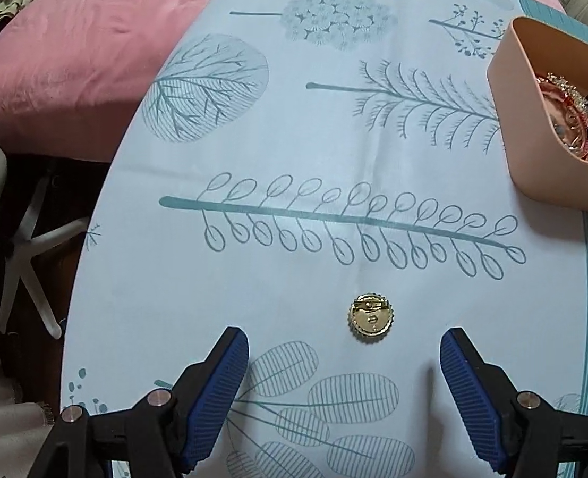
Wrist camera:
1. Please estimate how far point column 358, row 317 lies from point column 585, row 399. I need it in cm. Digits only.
14.3
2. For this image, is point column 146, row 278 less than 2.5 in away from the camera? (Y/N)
N
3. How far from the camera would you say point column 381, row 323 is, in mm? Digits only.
134
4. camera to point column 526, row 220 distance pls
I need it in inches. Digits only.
5.7
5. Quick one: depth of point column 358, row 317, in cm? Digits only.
13.5
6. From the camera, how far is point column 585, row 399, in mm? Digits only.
109
